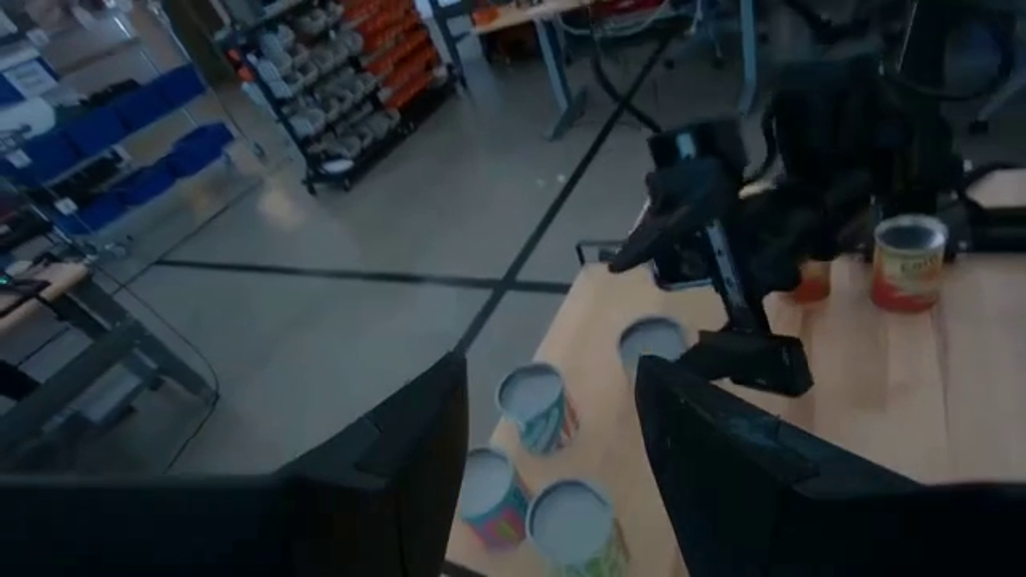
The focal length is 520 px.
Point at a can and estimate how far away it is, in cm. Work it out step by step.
Pixel: (909, 234)
Endpoints: (906, 312), (911, 214)
Size in the image = √((911 − 906)² + (312 − 214)²) = 98 px
Actual size ≈ 11.8 cm
Distance = focal length × actual size ÷ size in the image = 520 × 11.8 ÷ 98 = 62.6 cm
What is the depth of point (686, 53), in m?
3.931
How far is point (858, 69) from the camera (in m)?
0.306
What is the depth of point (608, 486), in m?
0.434
